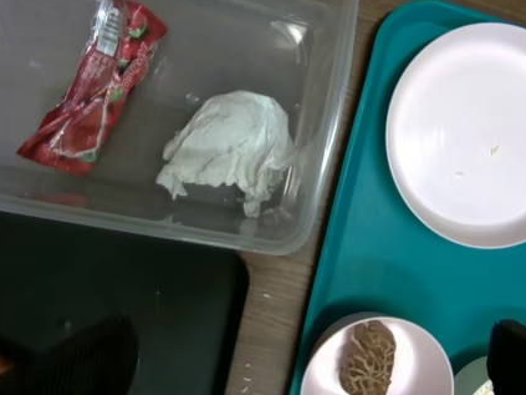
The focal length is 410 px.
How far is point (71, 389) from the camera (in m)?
0.07
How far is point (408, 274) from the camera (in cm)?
35.4
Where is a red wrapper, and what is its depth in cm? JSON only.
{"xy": [66, 145], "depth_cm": 28.9}
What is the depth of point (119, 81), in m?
0.27
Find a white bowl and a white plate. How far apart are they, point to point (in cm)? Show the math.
White bowl: pixel (422, 378), depth ≈ 33.5 cm
White plate: pixel (491, 130), depth ≈ 35.5 cm
Gap in the image plane ≈ 21.9 cm
Depth gap = 35.5 - 33.5 = 2.0 cm
Straight-line distance = √(gap in the image plane² + depth gap²) = √(21.9² + 2.0²) = 22.0 cm
